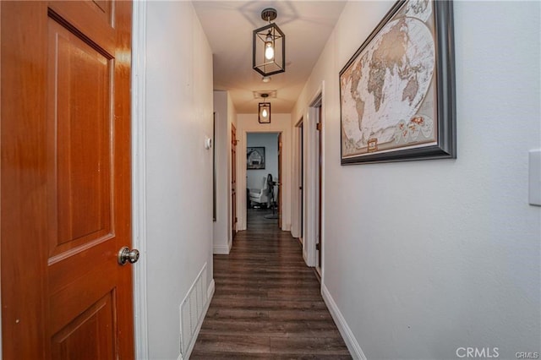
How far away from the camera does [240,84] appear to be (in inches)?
134

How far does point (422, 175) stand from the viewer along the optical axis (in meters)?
0.95

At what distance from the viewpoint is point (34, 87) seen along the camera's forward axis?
552 mm

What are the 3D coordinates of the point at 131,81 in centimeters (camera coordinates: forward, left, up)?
(96, 56, 40)

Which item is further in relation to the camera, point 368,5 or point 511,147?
point 368,5

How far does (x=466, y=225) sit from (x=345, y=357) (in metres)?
1.35

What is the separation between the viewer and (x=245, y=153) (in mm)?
4953

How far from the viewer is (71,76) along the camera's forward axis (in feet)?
2.22

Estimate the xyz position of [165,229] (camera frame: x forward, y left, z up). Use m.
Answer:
(1.25, 0.55, -0.26)

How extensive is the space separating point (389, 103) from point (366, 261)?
35.9 inches

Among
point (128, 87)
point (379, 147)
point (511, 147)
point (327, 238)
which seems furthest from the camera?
point (327, 238)

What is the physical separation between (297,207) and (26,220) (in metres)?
4.05

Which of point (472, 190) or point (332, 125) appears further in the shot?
point (332, 125)

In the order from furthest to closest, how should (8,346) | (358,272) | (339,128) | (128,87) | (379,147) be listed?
1. (339,128)
2. (358,272)
3. (379,147)
4. (128,87)
5. (8,346)

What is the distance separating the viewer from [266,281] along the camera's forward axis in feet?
8.80

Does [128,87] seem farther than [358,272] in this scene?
No

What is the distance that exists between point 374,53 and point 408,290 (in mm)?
1183

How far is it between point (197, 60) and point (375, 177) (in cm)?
160

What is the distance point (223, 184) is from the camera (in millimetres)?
3631

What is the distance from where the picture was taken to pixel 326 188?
2.31m

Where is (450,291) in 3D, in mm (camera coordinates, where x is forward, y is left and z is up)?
(815, -619, -384)

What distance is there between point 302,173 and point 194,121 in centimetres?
251

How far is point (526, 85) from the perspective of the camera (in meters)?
0.58
